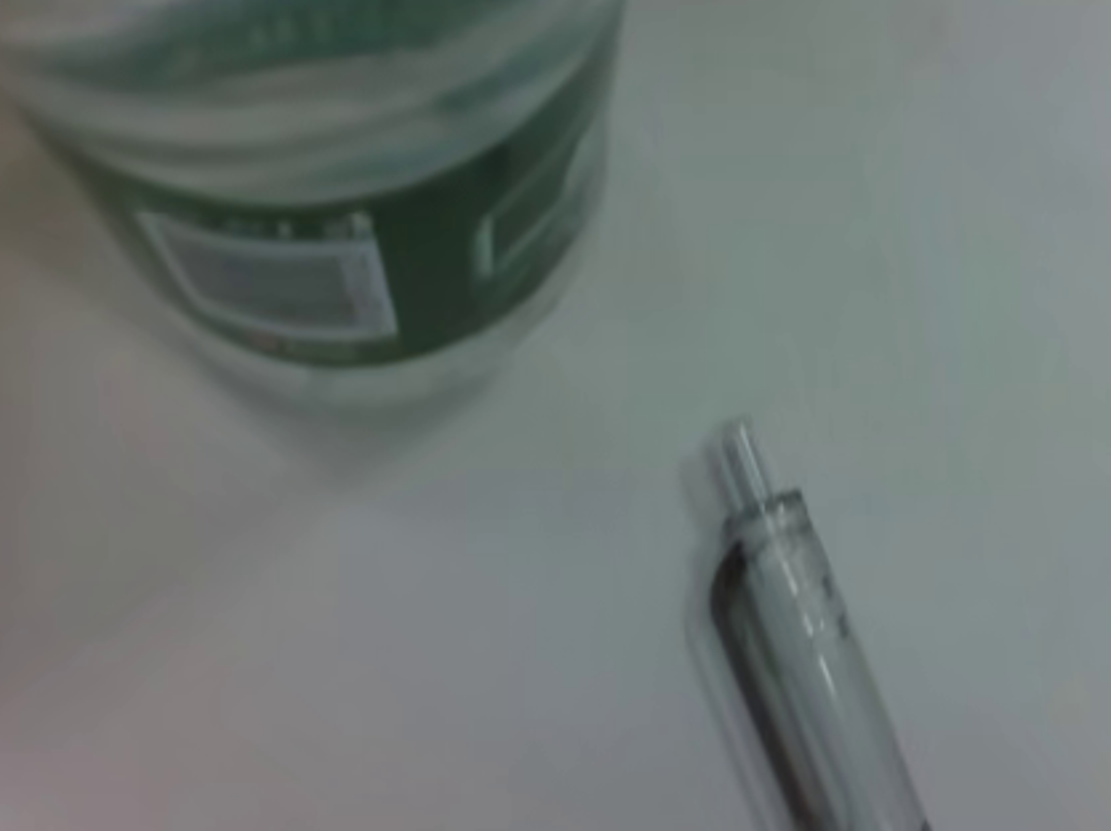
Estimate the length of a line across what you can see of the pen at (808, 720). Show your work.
Actual size ~ 1.5 cm
Opposite edges: (760, 739), (877, 694)
Size in the image = sqrt((877 - 760)**2 + (739 - 694)**2) = 125 px
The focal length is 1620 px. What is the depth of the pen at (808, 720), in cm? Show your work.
Distance from the camera = focal length * actual size / size in the image = 1620 * 1.5 / 125 = 19.4 cm
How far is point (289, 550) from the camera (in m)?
0.203
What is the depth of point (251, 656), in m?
0.199
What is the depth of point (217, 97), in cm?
11.9
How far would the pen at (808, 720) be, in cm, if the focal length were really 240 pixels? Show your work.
Distance from the camera = focal length * actual size / size in the image = 240 * 1.5 / 125 = 2.9 cm
